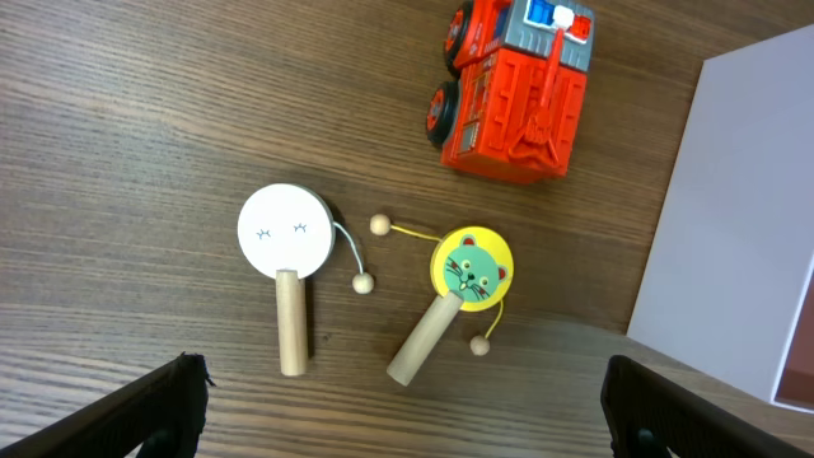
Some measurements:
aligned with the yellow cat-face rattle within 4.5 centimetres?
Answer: Nope.
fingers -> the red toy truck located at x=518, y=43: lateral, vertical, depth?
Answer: Right: 4.7 centimetres, up: 6.6 centimetres, forward: 12.0 centimetres.
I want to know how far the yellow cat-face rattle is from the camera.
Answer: 24.0 centimetres.
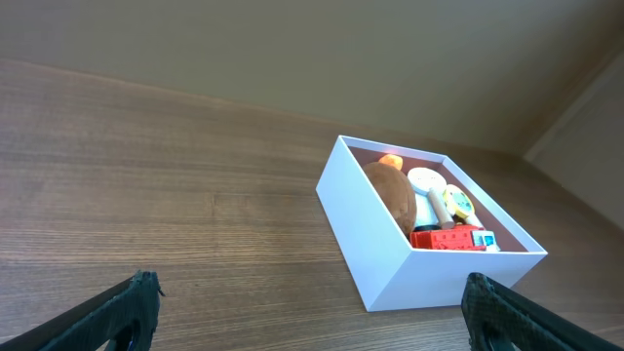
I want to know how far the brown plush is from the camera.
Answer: 37.1 centimetres.
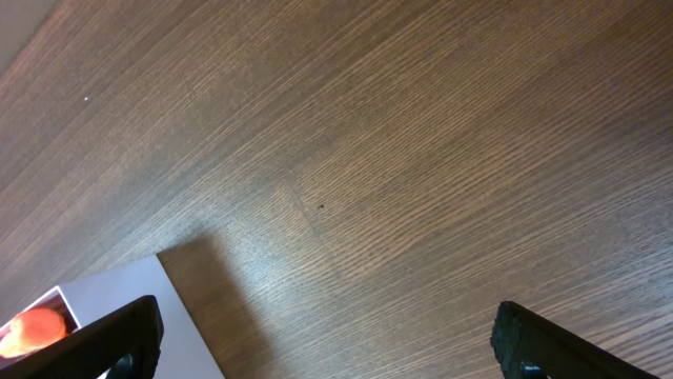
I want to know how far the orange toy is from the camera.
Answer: 27.0 centimetres.
